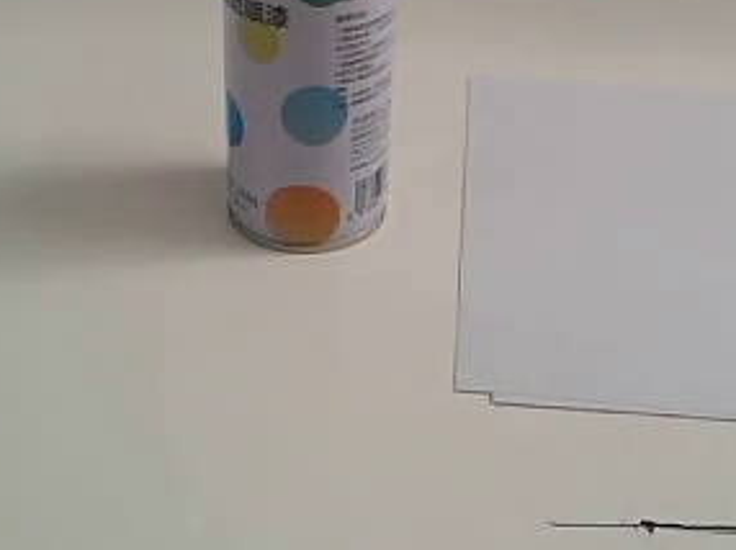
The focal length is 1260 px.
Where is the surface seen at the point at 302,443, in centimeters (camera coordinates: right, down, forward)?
(-1.9, 5.0, 39.1)

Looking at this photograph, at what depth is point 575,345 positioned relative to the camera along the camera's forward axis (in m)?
0.428

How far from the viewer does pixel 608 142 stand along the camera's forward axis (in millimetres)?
532

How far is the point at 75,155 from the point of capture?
0.513 meters

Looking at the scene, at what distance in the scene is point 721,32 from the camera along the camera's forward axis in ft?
2.034

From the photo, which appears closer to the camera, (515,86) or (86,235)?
(86,235)

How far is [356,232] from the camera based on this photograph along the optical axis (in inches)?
18.39

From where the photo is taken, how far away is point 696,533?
36.6 cm

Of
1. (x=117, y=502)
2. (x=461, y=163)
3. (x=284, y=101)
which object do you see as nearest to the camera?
(x=117, y=502)

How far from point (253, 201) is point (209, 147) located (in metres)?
0.073

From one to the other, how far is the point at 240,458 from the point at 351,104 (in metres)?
0.126

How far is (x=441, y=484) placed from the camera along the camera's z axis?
0.379 metres

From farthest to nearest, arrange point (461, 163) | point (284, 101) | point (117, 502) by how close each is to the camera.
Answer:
point (461, 163) → point (284, 101) → point (117, 502)

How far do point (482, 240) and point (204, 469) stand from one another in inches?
5.77

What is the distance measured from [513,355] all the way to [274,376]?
0.258 feet

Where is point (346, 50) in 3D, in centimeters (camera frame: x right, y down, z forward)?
(-0.7, -7.5, 42.0)

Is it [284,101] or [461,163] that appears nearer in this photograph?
[284,101]

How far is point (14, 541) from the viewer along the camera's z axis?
14.16 inches

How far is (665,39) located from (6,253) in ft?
1.092

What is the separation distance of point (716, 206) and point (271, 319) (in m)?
0.184

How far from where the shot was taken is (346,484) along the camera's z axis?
1.240 feet

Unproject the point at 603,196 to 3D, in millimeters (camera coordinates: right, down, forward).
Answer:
(93, -31, 500)
